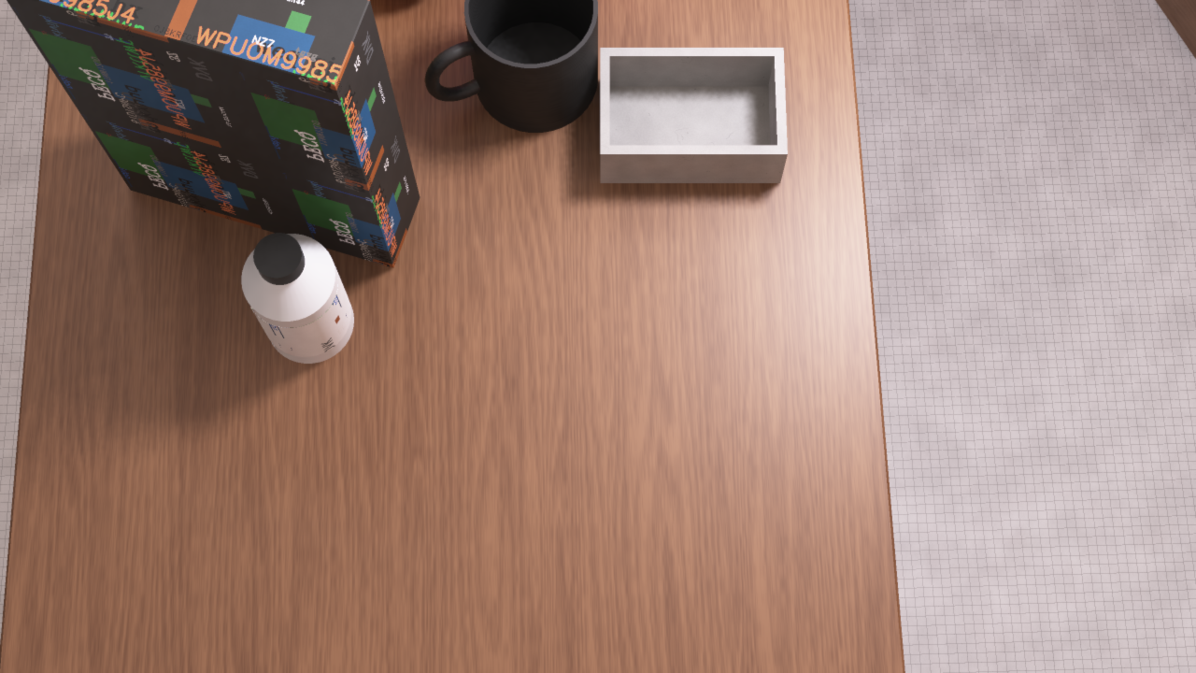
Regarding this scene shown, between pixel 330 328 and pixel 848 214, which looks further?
pixel 848 214

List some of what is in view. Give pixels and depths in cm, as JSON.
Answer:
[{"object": "tray", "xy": [692, 115], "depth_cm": 122.6}]

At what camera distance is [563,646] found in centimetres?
110.9

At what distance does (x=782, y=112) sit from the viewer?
1177 mm

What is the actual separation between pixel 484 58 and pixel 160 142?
0.719ft

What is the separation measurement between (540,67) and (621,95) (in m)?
0.114

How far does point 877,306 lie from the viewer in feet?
6.919

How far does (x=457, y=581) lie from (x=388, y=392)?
139 mm

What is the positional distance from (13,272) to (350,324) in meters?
1.109

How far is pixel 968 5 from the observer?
2.242 metres

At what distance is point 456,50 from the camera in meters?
1.149

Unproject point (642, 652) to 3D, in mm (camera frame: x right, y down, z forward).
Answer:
(29, 205, 1108)

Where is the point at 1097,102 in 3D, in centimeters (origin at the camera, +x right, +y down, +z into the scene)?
(64.1, -30.0, 219.7)

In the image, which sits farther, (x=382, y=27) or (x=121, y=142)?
(x=382, y=27)

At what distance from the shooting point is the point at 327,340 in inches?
44.96

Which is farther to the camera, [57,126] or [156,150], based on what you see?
[57,126]

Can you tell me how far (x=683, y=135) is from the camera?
1222 millimetres

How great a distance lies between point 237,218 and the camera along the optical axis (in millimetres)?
1195
